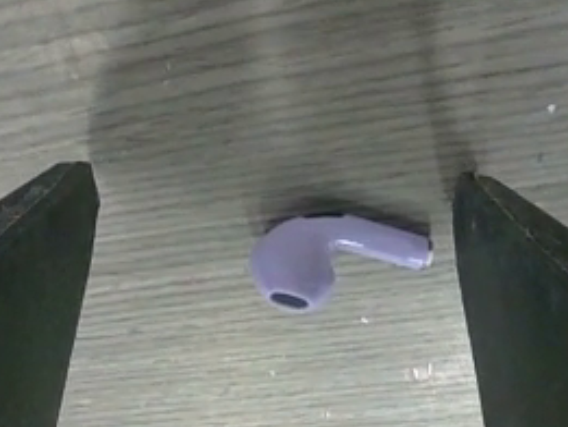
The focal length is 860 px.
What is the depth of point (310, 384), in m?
0.17
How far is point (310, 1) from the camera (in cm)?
13.9
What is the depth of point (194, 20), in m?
0.14
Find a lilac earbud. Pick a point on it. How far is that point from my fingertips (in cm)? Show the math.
Where the fingertips would meet: at (270, 184), depth: about 14.9 cm
Lilac earbud: at (294, 275), depth: about 15.4 cm
Ahead = object depth - fingertip depth = 15.4 - 14.9 = 0.5 cm
Right of the fingertips: about 0.4 cm
Down from the fingertips: about 1.7 cm
Straight-line distance = sqrt(ahead^2 + right^2 + down^2) = sqrt(0.5^2 + 0.4^2 + 1.7^2) = 1.8 cm
